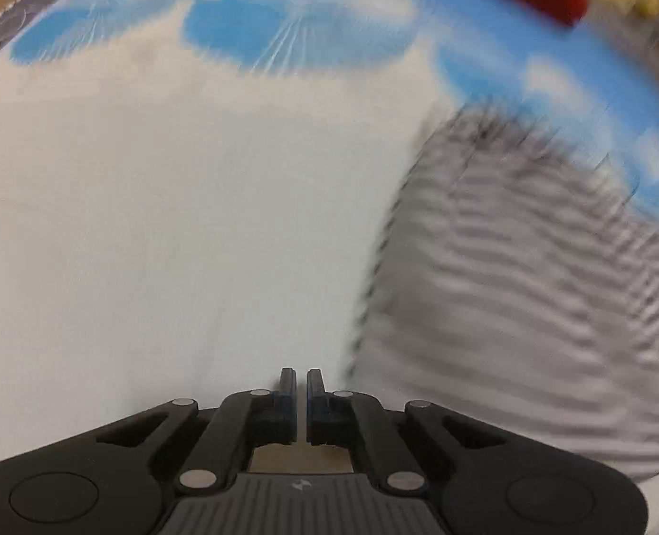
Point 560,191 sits two hundred seventy-seven millimetres from the camera.
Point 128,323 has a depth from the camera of one hundred seventy-two millimetres.
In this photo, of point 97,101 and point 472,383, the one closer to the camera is point 472,383.
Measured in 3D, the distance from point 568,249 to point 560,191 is sixty-three millimetres.
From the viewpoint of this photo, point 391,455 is sixty-six millimetres away.
